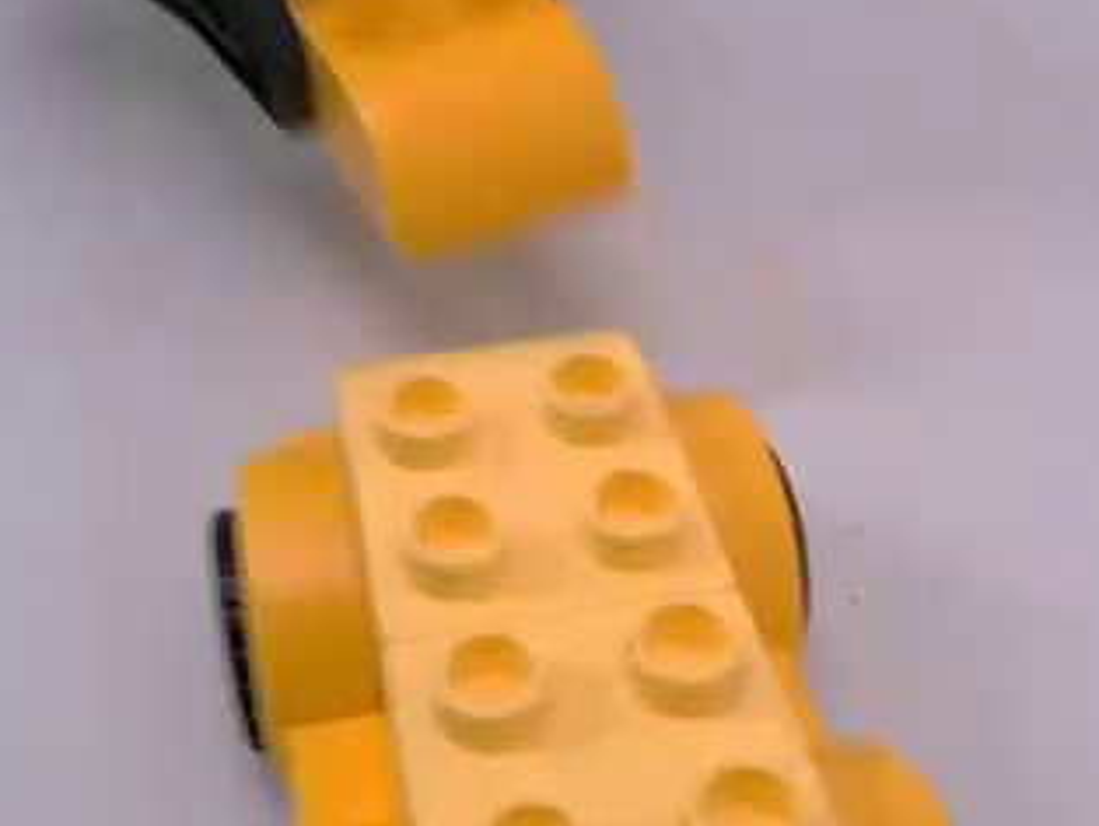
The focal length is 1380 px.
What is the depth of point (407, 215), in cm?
16.8
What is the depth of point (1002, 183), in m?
0.232
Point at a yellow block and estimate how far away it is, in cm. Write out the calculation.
Location: (467, 117)
Edges: (319, 125), (583, 31)
Apparent size = √((583 - 319)² + (125 - 31)²) = 280 px
Physical size ≈ 3.6 cm
Distance = focal length × physical size / apparent size = 1380 × 3.6 / 280 = 17.7 cm
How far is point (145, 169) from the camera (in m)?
0.240
